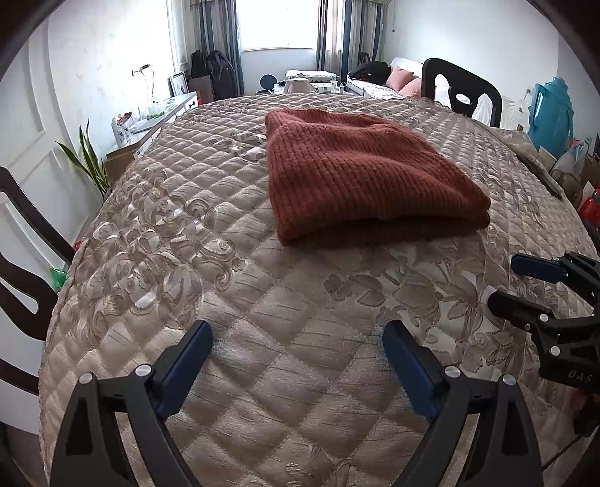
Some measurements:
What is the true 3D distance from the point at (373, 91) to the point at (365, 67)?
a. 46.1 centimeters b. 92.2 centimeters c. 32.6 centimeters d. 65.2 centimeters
b

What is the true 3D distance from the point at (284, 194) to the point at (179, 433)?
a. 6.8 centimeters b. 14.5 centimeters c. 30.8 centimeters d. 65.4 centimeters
b

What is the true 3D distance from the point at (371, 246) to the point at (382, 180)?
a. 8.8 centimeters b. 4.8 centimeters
b

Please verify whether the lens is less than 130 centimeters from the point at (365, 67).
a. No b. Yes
a

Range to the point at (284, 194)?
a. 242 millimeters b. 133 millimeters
b

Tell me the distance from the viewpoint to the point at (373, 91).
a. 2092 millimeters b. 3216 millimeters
a

